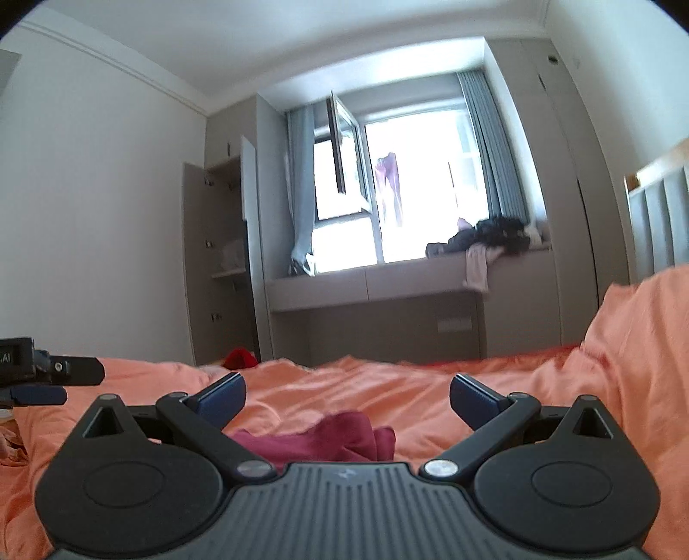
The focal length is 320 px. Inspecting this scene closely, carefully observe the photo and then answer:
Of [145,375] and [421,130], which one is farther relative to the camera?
[421,130]

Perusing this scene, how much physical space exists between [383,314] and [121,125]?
2.364 meters

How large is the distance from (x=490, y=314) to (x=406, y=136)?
184.2 centimetres

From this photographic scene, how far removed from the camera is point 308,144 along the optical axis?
2458 millimetres

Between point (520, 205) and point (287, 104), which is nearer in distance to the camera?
point (520, 205)

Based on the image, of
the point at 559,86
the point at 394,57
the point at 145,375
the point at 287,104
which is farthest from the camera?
the point at 287,104

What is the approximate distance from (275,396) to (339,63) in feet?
7.689

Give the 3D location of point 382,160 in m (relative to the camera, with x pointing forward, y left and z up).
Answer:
(2.725, -0.309, 1.275)

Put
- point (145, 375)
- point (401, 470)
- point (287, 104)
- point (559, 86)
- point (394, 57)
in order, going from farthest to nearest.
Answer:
point (287, 104) → point (394, 57) → point (559, 86) → point (145, 375) → point (401, 470)

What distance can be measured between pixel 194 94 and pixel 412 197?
6.990 feet

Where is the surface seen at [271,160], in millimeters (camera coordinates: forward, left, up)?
(2300, 608, 1097)

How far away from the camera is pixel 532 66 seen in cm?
147.4

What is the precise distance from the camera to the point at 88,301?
1.326 metres

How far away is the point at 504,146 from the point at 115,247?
273.3 cm

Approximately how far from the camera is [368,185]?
8.281ft

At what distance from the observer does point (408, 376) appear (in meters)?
0.744

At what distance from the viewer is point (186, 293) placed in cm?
204.7

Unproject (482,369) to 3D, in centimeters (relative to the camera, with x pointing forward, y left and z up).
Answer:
(109.5, -49.9, -25.6)

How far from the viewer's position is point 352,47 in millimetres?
1867

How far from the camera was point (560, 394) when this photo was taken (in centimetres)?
36.6

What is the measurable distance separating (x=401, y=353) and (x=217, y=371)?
5.110ft

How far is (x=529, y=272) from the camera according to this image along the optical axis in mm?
1613
